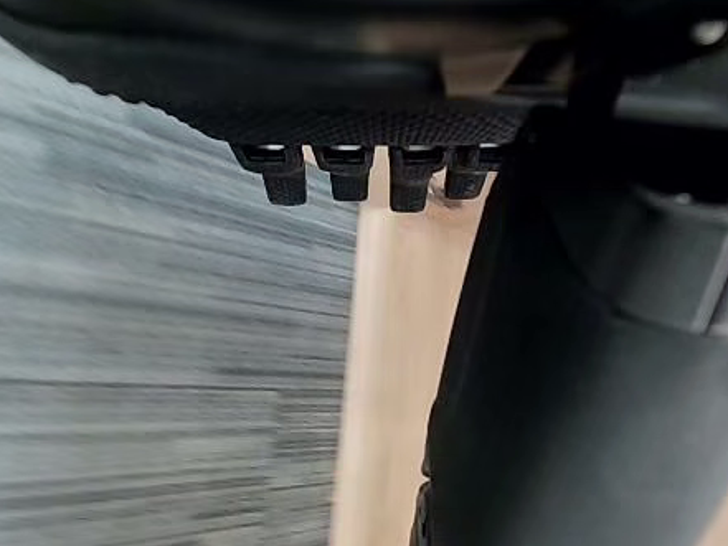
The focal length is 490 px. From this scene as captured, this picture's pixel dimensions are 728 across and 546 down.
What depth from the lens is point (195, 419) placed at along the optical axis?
65.5 cm

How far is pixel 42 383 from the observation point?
0.553 meters

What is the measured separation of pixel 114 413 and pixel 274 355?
0.735ft

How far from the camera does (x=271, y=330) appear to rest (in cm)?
74.1

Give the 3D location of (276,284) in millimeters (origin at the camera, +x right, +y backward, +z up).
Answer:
(-133, -756, -18)

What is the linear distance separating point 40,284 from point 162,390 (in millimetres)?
186

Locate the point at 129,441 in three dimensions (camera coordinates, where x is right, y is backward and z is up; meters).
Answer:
(-0.284, -0.602, -0.204)

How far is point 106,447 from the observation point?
585mm

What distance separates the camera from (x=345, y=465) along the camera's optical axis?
78.0cm

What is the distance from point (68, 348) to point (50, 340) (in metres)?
0.020

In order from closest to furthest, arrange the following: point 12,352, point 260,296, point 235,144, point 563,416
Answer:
point 563,416, point 235,144, point 12,352, point 260,296

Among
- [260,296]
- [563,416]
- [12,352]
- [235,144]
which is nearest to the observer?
[563,416]

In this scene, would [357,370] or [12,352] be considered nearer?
[12,352]

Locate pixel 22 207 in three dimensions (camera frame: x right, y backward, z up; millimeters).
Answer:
(-379, -560, 73)

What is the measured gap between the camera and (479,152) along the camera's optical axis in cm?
9.7

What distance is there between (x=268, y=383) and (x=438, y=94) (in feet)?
2.345

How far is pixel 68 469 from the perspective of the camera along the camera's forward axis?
559mm

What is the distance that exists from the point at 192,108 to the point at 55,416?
2.013ft

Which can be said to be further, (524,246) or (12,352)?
(12,352)

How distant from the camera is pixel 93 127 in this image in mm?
615

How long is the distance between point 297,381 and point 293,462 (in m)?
0.120

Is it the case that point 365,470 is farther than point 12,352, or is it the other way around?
point 365,470

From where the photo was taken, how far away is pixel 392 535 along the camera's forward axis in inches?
30.34
